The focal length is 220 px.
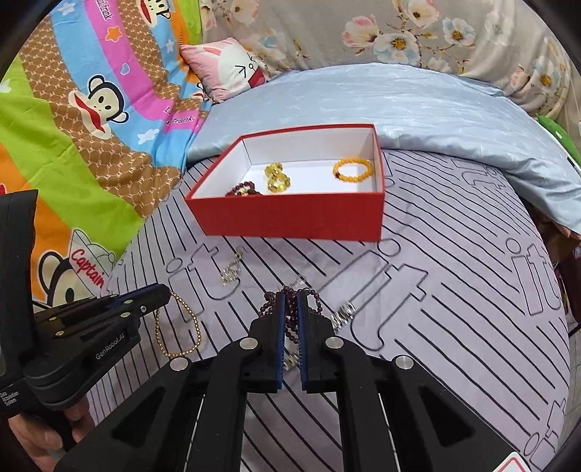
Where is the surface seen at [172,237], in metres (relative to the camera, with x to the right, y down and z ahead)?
(-0.185, -0.010, 0.315)

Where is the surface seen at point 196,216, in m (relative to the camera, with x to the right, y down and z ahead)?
(-0.123, -0.036, 0.272)

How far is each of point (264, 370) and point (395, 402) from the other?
44mm

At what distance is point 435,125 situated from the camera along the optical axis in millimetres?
334

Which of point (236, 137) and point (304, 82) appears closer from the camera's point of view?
point (236, 137)

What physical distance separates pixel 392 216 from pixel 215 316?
0.23m

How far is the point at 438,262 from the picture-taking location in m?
0.20

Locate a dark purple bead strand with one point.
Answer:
(290, 309)

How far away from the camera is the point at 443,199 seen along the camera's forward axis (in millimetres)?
250

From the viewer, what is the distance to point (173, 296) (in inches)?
9.55

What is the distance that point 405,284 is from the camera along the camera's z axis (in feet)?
0.64

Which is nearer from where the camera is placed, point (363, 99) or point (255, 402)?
point (255, 402)

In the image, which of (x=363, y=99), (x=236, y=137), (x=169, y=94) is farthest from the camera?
(x=169, y=94)

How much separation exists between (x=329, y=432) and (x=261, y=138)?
1.345 ft

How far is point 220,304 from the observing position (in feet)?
0.74

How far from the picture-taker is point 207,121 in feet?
1.96

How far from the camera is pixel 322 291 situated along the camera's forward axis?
211 mm

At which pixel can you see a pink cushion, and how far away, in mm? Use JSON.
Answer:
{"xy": [228, 71], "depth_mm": 721}

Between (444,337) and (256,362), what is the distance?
6.72 inches
